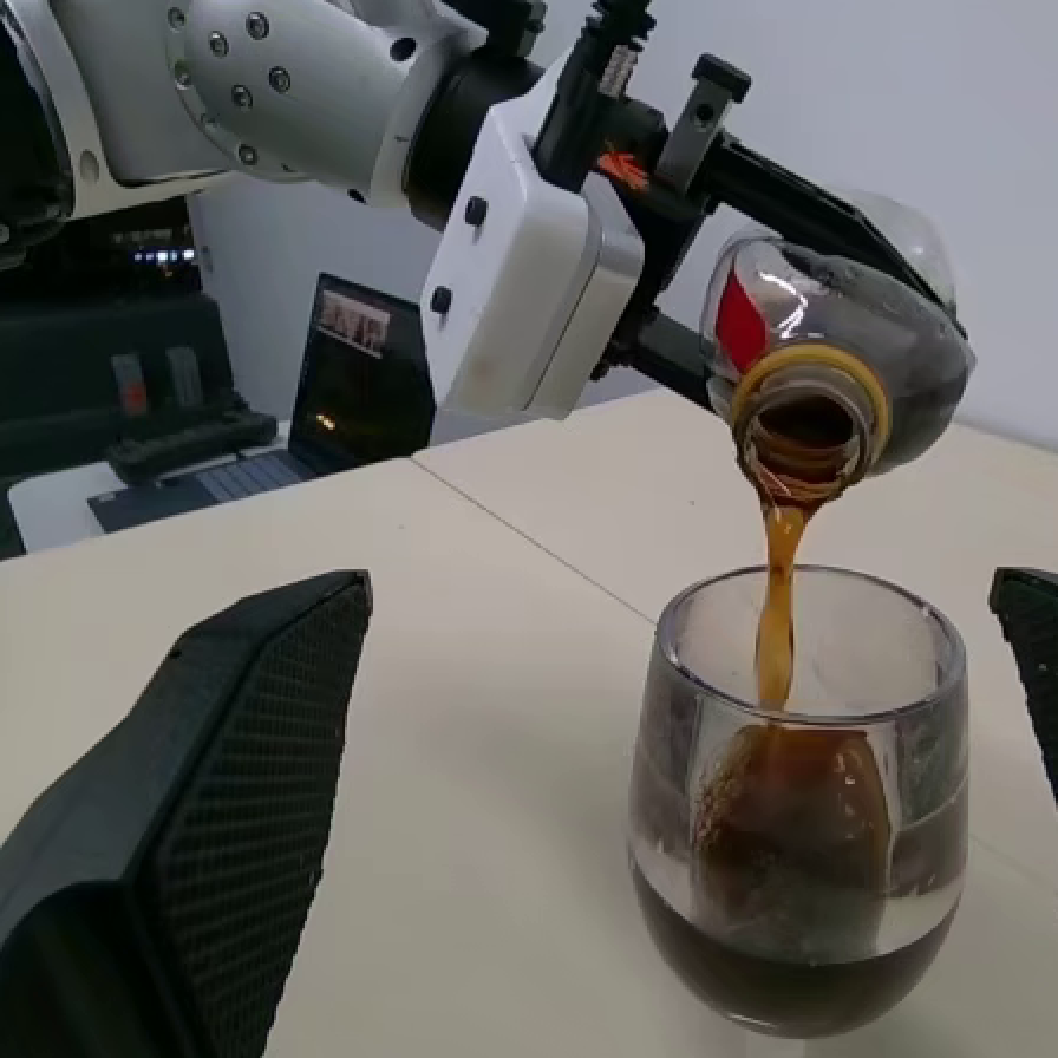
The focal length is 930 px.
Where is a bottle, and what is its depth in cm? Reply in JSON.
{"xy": [839, 367], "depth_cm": 16.5}
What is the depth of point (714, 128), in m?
0.190
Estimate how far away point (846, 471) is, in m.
0.174
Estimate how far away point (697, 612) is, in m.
0.187
